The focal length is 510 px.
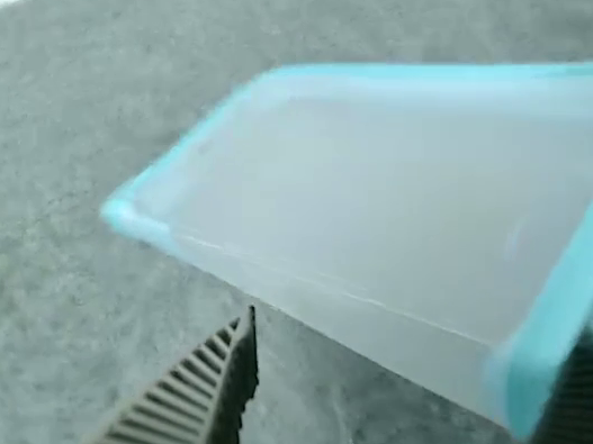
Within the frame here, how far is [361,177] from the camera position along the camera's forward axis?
213 millimetres

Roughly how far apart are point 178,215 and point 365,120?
9.3 cm

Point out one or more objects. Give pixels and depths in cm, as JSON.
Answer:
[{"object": "pouch", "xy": [404, 211], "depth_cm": 20.3}]

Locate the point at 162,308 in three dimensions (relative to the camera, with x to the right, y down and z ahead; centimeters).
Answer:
(-5.8, 3.7, 22.0)

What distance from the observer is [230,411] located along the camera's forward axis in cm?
10.0

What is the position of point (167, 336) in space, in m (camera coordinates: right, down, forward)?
(-0.054, 0.048, 0.215)

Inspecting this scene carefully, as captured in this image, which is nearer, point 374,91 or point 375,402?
point 375,402

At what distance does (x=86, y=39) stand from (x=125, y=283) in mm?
156

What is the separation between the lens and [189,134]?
0.25m

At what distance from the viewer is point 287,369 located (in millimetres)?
200

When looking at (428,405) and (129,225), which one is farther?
(129,225)

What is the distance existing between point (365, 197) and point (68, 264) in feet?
0.46

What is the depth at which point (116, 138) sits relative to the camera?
0.867ft

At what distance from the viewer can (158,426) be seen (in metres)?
0.09

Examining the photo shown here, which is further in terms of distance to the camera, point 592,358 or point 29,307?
point 29,307

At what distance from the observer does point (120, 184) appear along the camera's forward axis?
25.1cm

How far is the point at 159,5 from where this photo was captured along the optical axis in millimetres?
301

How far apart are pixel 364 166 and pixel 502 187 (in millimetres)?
56
